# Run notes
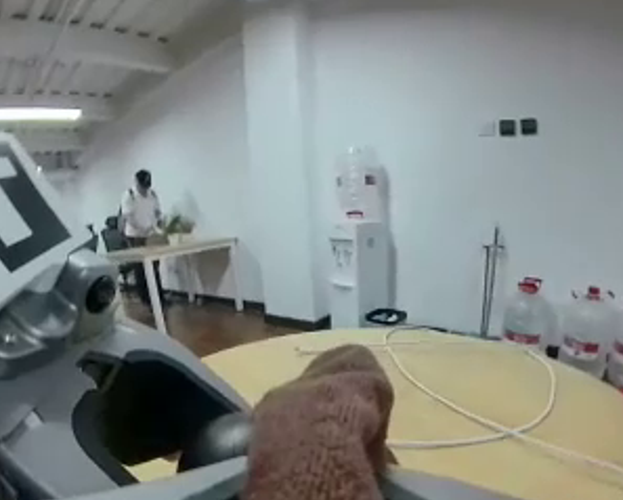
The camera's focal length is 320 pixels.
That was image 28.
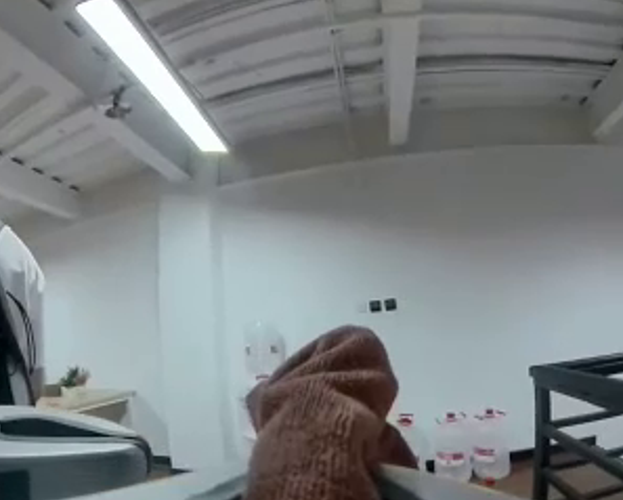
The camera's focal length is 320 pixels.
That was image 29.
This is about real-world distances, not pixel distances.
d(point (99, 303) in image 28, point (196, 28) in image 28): 362 centimetres
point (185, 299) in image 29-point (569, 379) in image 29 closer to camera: point (569, 379) in image 29
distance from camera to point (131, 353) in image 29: 256 centimetres
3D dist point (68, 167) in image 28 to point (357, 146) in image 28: 510 centimetres
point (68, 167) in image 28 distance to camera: 462 centimetres
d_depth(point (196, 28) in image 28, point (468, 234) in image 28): 107 centimetres
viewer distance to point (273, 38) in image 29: 172 centimetres
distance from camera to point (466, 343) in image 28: 42 centimetres
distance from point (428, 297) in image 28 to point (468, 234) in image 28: 45 centimetres
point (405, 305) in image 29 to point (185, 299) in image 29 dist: 170 centimetres
